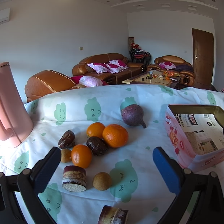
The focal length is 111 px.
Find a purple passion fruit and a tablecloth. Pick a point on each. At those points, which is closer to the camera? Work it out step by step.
Purple passion fruit: pixel (132, 115), depth ≈ 22.4 cm
Tablecloth: pixel (128, 177), depth ≈ 14.5 cm
Comparison: 14.5 < 22.4
Closer: tablecloth
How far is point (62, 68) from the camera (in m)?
2.211
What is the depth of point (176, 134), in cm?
16.5
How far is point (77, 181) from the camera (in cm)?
12.0
